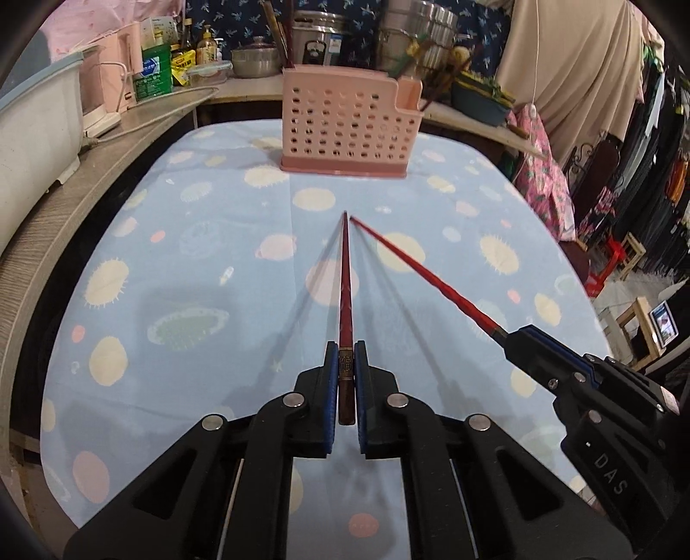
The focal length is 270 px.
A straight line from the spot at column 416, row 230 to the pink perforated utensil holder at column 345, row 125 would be 15.9 cm long.
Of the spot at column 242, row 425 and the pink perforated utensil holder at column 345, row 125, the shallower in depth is the spot at column 242, row 425.
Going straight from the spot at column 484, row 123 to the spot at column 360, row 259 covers 80.9 cm.
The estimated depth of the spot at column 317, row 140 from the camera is 30.7 cm.
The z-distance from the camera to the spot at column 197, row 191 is 29.0 cm.
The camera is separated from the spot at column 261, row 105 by 54.0 cm.
